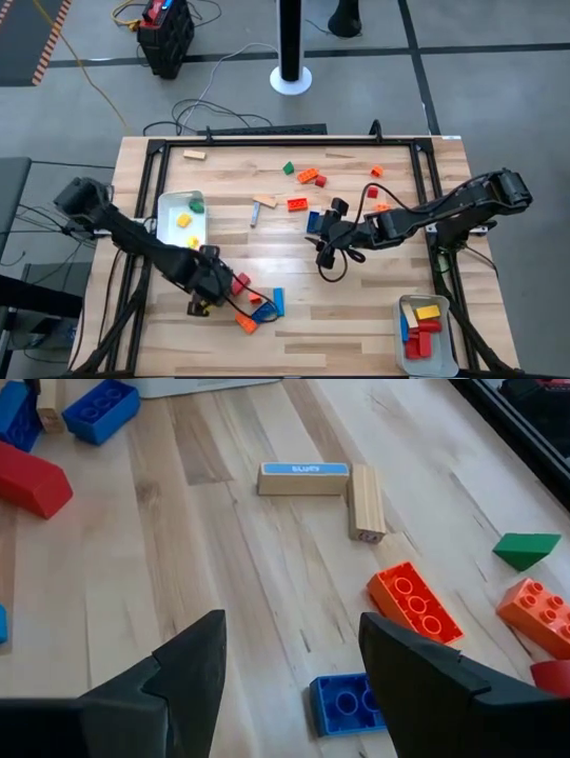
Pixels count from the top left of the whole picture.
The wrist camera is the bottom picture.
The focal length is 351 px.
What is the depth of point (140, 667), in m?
0.069
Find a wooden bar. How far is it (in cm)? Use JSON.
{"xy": [366, 501], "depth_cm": 29.5}
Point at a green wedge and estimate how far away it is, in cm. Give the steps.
Pixel: (526, 547)
Opposite edges: (526, 569), (527, 533)
Size in pixels = sqrt((527 - 526)^2 + (569 - 533)^2) = 36 px
Actual size ≈ 3.2 cm
Depth = focal length * actual size / size in pixels = 351 * 3.2 / 36 = 31.2 cm
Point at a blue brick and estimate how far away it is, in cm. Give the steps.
Pixel: (344, 699)
Opposite edges: (343, 674), (350, 734)
Size in pixels = sqrt((350 - 343)^2 + (734 - 674)^2) = 60 px
Actual size ≈ 3.2 cm
Depth = focal length * actual size / size in pixels = 351 * 3.2 / 60 = 18.7 cm
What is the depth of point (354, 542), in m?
0.290
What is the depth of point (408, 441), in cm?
37.0
